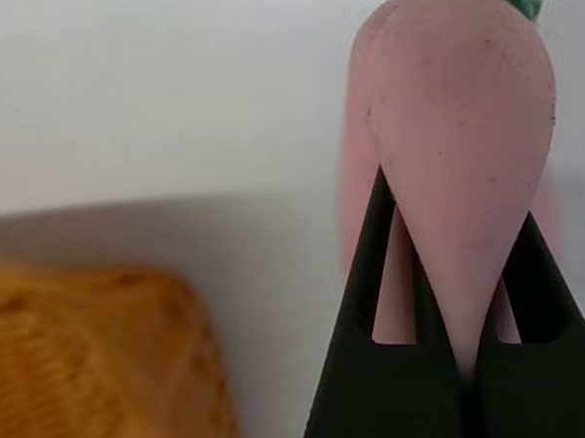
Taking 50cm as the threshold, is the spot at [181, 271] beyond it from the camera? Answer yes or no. no
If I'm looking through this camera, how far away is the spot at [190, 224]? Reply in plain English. It's 29.1cm away.
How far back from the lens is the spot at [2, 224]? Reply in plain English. It's 32.5cm away.
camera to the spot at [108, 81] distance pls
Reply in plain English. About 28.2cm.
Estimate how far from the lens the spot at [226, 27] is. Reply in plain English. The camera is 25.7cm from the spot at [226, 27].
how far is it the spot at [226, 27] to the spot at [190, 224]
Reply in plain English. Roughly 8.9cm in a straight line.
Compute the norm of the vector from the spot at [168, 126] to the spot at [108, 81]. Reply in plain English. Straight line: 3.3cm.
